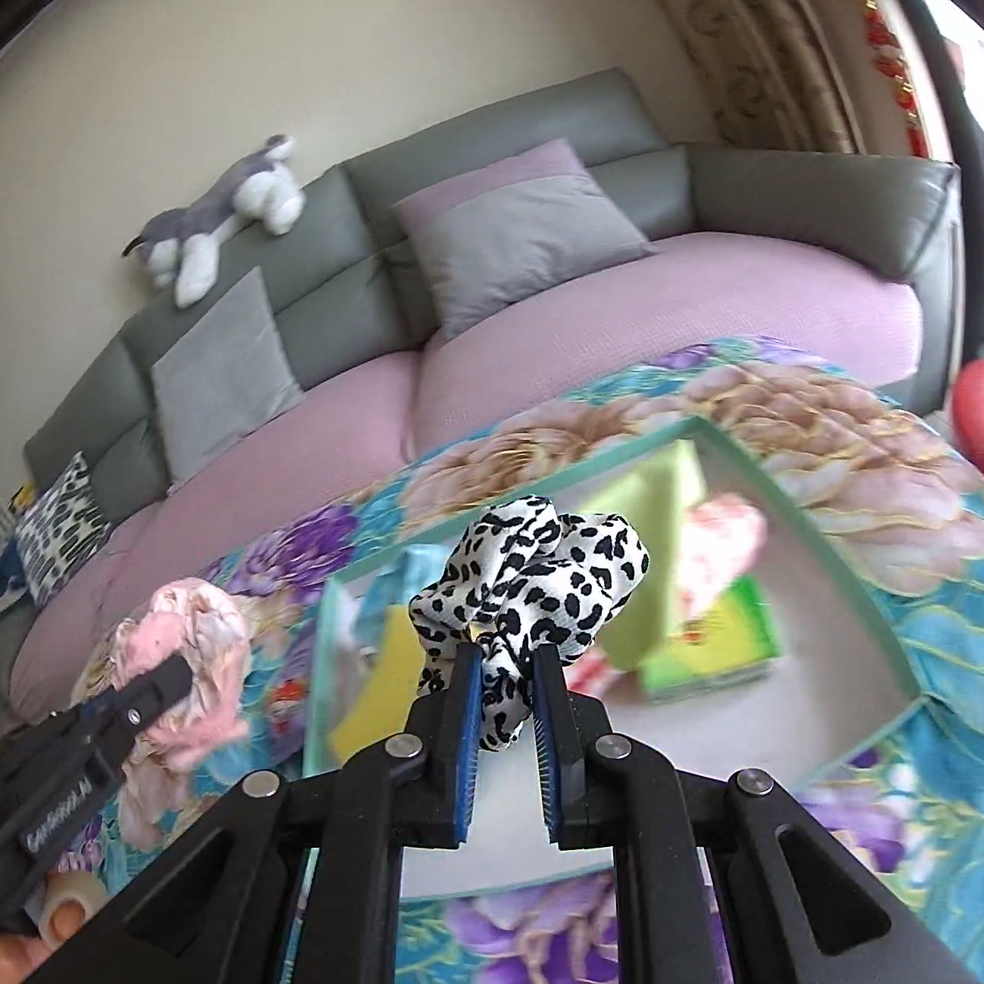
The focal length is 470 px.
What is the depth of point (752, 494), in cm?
25.0
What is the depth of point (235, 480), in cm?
68.9
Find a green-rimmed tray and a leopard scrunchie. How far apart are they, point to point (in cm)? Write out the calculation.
Green-rimmed tray: pixel (827, 656), depth: about 17.4 cm
Leopard scrunchie: pixel (531, 576), depth: about 12.5 cm
Offset across the image: about 15.2 cm
Depth offset = 17.4 - 12.5 = 4.9 cm
Straight-line distance = sqrt(offset across the image^2 + depth offset^2) = sqrt(15.2^2 + 4.9^2) = 16.0 cm
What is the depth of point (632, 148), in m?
0.806
